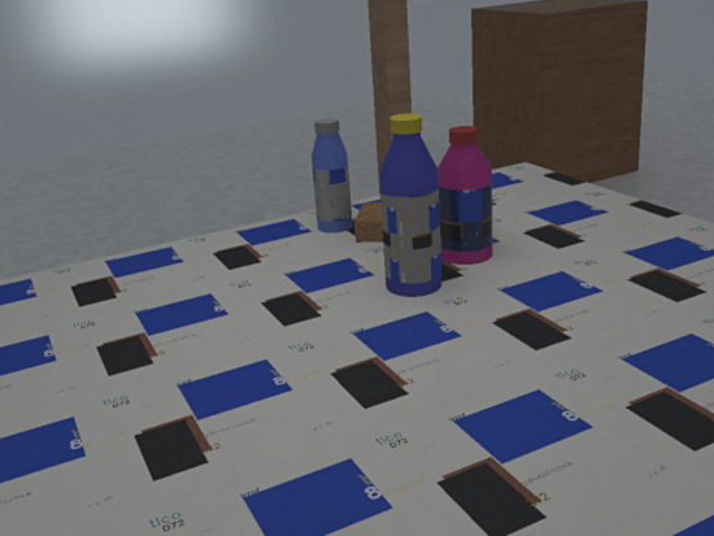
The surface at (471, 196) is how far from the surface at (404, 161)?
4.5 inches
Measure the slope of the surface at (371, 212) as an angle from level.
0 degrees
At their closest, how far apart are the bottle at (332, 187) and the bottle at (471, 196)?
5.4 inches
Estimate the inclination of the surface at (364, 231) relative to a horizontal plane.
90 degrees
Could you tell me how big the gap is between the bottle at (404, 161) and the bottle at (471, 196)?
1.5 inches
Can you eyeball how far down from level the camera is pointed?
23 degrees
